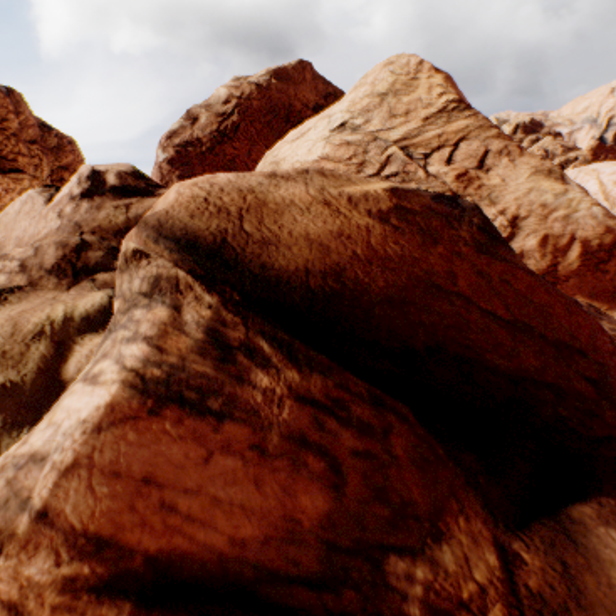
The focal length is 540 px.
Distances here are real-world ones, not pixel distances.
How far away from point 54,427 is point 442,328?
371 cm

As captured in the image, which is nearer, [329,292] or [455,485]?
[455,485]

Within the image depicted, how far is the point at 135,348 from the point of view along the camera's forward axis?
15.5 ft

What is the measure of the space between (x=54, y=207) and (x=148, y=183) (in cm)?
178

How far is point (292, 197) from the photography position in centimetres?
623

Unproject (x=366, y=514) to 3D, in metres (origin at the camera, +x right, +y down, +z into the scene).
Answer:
(0.48, 1.72, 4.70)

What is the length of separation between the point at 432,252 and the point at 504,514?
8.75 feet

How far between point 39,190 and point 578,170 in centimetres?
7513

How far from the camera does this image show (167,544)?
3.73m

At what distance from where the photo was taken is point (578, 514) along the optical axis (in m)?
5.06

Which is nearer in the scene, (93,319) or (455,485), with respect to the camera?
(455,485)

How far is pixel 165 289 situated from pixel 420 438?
2868 mm

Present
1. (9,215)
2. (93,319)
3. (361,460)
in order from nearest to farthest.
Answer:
(361,460)
(93,319)
(9,215)

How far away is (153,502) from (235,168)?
5328cm

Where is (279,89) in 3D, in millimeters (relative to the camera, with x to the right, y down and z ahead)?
(-3232, -24238, 57837)

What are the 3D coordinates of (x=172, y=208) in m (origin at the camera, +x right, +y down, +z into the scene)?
(-1.57, -1.15, 6.02)

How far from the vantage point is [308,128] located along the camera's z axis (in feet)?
134

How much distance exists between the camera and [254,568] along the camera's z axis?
398 cm

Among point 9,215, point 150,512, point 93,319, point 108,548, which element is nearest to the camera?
point 108,548

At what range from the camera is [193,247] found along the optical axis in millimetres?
5654

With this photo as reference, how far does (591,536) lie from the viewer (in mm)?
4847

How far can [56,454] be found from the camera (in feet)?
12.4
